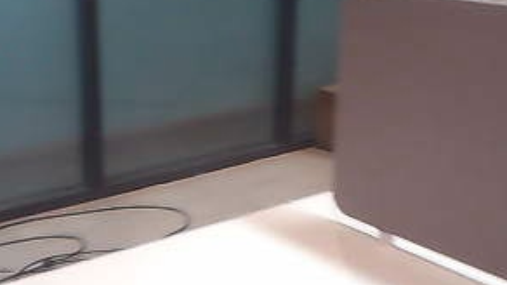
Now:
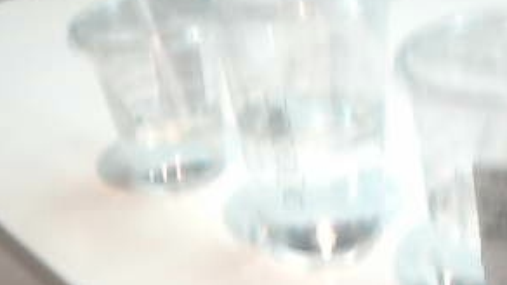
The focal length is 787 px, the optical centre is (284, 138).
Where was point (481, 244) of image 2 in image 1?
out of view
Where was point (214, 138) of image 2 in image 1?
out of view
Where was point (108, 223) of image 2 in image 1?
out of view
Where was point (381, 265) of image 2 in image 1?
out of view
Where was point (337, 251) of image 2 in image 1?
out of view
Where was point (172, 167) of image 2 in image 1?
out of view
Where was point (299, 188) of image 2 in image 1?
out of view
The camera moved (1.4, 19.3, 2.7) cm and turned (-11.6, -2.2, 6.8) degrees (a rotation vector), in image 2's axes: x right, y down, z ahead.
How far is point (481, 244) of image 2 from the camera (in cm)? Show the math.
Match in image 1: out of view, so can't triangulate
Depth ≈ 32.2 cm
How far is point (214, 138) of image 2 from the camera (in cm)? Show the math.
Match in image 1: out of view, so can't triangulate
Depth ≈ 48.3 cm
